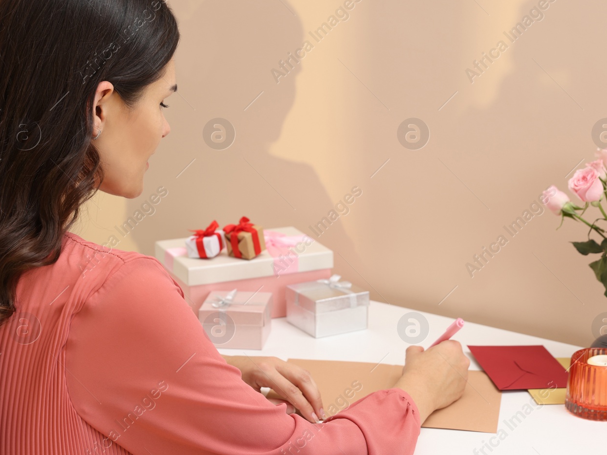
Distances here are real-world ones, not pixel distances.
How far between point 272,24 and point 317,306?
836 millimetres

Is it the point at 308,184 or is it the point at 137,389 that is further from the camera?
the point at 308,184

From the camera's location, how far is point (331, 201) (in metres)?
1.72

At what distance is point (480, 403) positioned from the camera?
1033 mm

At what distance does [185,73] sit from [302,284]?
85cm

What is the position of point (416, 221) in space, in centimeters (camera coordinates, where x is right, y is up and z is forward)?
(28, 1, 155)

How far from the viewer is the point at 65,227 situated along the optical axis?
74cm

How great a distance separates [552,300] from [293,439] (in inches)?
33.0

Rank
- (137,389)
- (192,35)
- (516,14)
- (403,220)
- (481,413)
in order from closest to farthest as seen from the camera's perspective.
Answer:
1. (137,389)
2. (481,413)
3. (516,14)
4. (403,220)
5. (192,35)

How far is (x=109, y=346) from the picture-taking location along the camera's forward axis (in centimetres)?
67

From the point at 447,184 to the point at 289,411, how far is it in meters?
0.73

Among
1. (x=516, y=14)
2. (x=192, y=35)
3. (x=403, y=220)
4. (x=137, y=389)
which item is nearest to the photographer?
(x=137, y=389)

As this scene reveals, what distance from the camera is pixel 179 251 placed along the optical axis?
1477mm

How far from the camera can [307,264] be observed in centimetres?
146

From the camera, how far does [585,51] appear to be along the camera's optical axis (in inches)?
47.7

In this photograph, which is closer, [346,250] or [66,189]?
[66,189]

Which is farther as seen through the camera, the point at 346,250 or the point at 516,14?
the point at 346,250

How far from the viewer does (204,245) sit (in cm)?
141

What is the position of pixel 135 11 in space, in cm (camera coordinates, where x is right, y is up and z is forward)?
(-20, 25, 74)

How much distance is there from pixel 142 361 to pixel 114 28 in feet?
1.22

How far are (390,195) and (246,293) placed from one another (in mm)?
465

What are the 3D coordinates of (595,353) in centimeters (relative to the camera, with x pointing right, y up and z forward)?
(48, -21, 102)

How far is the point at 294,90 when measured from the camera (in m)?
1.72
